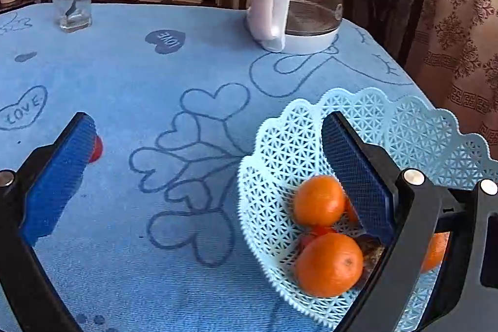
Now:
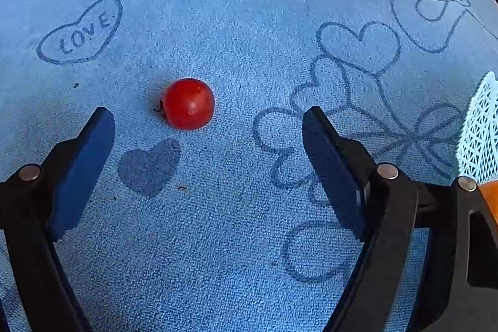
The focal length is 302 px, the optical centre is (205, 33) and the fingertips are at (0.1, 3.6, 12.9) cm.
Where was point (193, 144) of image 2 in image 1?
[90, 171]
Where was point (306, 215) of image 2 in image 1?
[162, 207]
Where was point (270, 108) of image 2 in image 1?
[141, 147]
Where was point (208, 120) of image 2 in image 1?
[100, 156]
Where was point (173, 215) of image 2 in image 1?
[78, 211]
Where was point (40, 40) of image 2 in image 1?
out of view
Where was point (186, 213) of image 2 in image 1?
[86, 210]
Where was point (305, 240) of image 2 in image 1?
[162, 223]
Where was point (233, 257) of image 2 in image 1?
[115, 233]
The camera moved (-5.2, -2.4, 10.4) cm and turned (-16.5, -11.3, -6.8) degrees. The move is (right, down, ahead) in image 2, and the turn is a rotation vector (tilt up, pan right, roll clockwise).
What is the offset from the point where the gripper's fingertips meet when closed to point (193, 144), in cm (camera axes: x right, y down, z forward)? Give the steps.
In image 1: (90, 171)
Lens distortion: too large to triangulate
Depth ~ 16.0 cm
Right of the camera ~ -0.7 cm
Down from the camera ~ 6.2 cm
Offset = (right, down, depth) - fingertips = (-0.7, 6.2, 16.0) - (0.1, 3.6, 12.9) = (-0.8, 2.6, 3.1) cm
Would the fingertips close on that exact spot? no
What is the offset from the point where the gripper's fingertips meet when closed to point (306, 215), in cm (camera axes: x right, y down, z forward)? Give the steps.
In image 1: (162, 207)
Lens distortion: significant, but it mostly cancels in the depth
Corrected for the turn = (162, 207) rotated by (16.5, 11.3, 6.8) degrees = (210, 102)
Disparity in y = 102 - 215 = -113 px
Pixels from centre = 102 - 33 = 69 px
Depth = (focal length * move down - pixels from centre * move ahead) / disparity = (302 * (-2.4) - 69 * 10.4) / (-113) = (-724.8 - 717.6) / (-113) = -1442.4 / (-113) = 12.8 cm
Right of the camera ~ 5.1 cm
Down from the camera ~ 9.4 cm
Offset = (right, down, depth) - fingertips = (5.1, 9.4, 12.8) - (0.1, 3.6, 12.9) = (5.0, 5.8, -0.1) cm
Would the fingertips close on that exact spot? no
